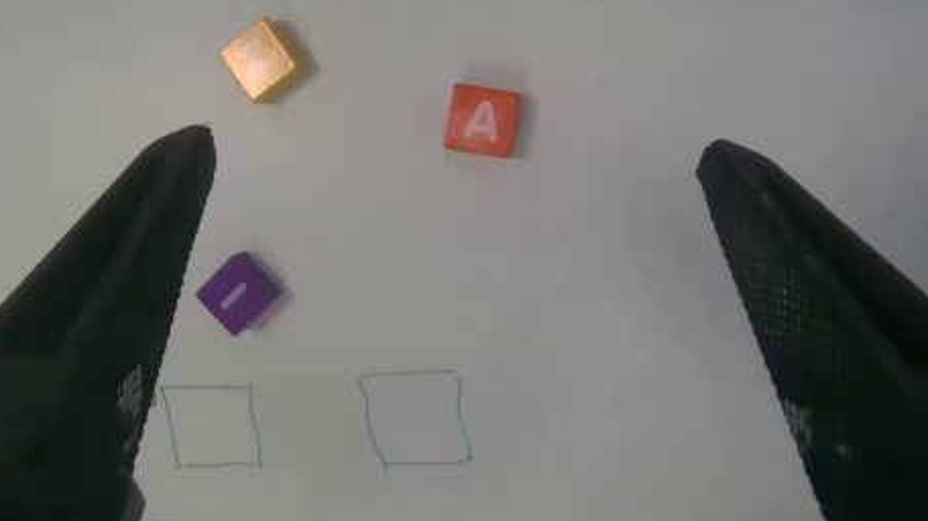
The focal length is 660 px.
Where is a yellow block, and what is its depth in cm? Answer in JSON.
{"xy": [261, 64], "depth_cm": 31.4}
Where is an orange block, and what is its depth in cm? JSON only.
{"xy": [483, 106], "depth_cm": 29.8}
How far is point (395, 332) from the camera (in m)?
0.328
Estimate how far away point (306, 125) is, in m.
0.329
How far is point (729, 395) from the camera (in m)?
0.301
